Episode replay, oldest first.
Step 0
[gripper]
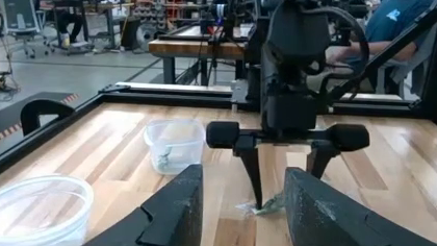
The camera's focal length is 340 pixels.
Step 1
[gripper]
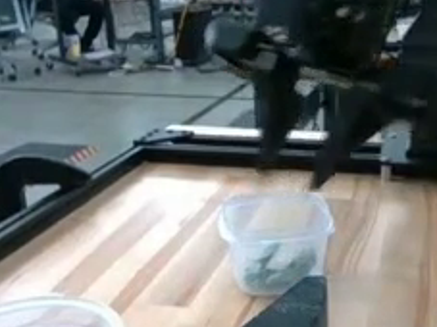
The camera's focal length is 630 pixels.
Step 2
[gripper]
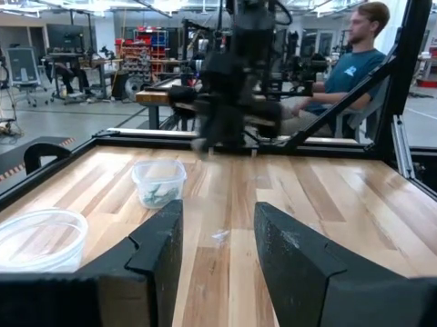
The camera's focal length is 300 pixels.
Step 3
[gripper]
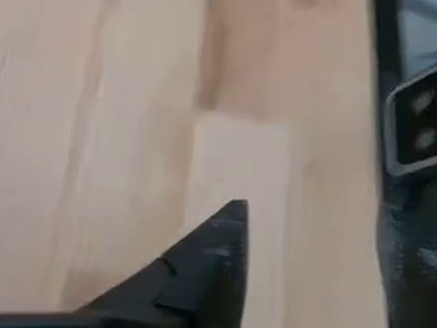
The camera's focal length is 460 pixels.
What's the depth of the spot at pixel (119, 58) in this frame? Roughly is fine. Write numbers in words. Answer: Eight inches
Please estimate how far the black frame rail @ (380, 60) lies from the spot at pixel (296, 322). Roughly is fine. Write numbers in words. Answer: Six inches
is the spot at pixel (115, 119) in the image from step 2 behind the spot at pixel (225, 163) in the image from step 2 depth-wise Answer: Yes
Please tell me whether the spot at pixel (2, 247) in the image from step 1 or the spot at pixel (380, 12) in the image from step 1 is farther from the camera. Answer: The spot at pixel (2, 247) in the image from step 1
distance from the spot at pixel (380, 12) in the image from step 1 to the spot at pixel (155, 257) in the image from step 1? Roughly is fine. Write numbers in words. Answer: Eleven inches
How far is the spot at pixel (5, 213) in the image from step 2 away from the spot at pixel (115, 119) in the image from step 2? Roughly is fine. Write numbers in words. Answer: One hundred forty-three inches
